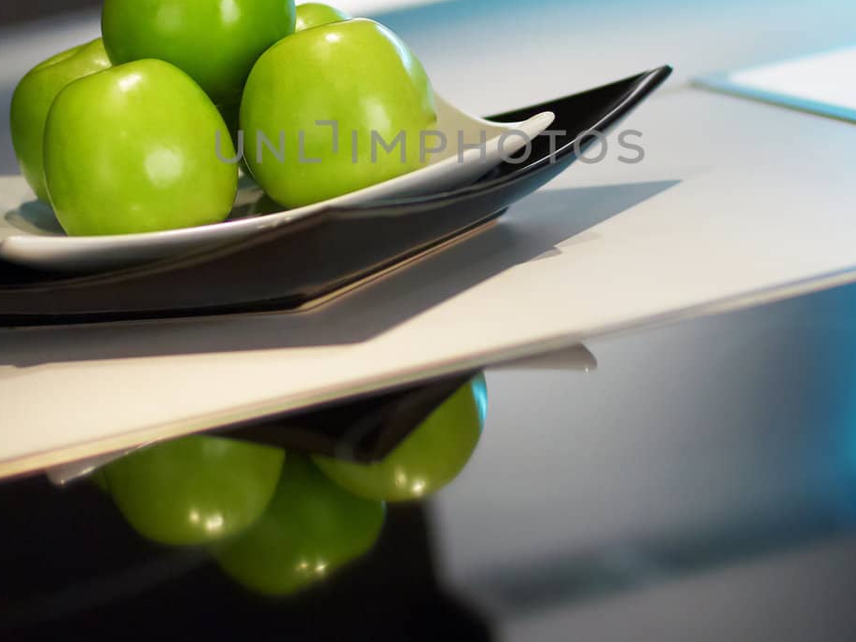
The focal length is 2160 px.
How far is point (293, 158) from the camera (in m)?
0.847
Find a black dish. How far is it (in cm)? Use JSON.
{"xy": [232, 267], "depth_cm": 78.1}
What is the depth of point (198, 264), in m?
0.780
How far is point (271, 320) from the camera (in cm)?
82.9
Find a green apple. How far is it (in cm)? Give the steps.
Pixel: (137, 152)
Edges: (43, 144), (236, 161)
Span in the image = √((236 - 43)² + (161 - 144)²) = 194 px
True span ≈ 7.5 cm
Distance = focal length · true span / span in the image = 2160 · 7.5 / 194 = 83.5 cm
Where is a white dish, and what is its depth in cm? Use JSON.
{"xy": [52, 248], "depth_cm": 80.5}
